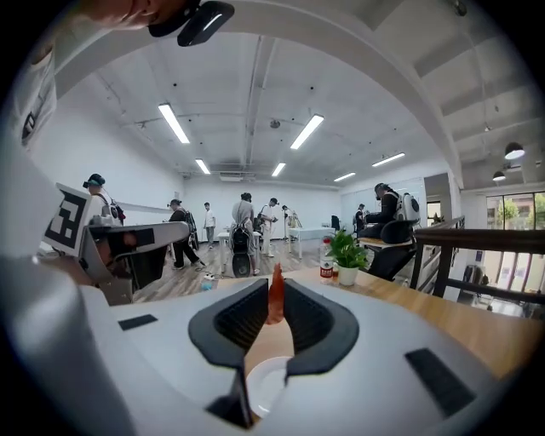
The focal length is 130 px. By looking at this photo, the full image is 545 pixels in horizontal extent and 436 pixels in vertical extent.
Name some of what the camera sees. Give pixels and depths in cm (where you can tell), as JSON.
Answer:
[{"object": "potted plant", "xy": [346, 254], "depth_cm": 53.9}, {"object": "plate", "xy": [265, 385]}, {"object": "bottle", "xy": [325, 264], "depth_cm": 56.5}, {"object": "orange shrimp", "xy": [276, 296]}]

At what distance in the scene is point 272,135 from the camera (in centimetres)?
356.6

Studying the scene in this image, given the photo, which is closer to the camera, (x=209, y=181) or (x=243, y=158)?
(x=243, y=158)

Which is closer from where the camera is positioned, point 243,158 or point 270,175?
point 243,158

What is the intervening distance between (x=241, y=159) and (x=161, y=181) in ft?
9.792

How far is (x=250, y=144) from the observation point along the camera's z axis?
3.728 m

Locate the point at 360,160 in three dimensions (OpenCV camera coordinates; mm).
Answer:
(3707, -2471, 4797)

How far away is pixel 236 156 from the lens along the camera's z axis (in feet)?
14.307

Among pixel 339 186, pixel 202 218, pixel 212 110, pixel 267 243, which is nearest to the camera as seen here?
pixel 212 110

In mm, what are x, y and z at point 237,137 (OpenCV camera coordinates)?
(-1105, -2267, 3263)

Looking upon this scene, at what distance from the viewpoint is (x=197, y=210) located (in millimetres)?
5279

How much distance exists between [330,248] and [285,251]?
150.37 inches

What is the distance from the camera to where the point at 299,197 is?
6.245m

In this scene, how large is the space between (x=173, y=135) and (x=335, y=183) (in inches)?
275.55

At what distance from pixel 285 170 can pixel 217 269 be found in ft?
16.442

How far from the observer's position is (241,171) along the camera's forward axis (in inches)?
200.91

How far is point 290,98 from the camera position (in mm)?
2173

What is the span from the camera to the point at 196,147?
343.9 cm
